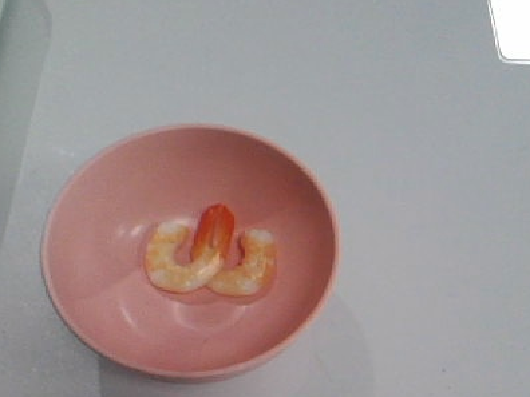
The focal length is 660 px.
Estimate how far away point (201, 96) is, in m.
0.422
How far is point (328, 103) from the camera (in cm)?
41.9
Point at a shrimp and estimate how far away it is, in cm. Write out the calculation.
Position in the image: (242, 280)
Edges: (231, 294), (271, 234)
Size in pixels = √((271 - 231)² + (294 - 234)²) = 72 px
Physical size ≈ 3.9 cm
Distance from the camera = focal length × physical size / size in pixels = 660 × 3.9 / 72 = 35.8 cm
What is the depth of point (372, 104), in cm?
41.8
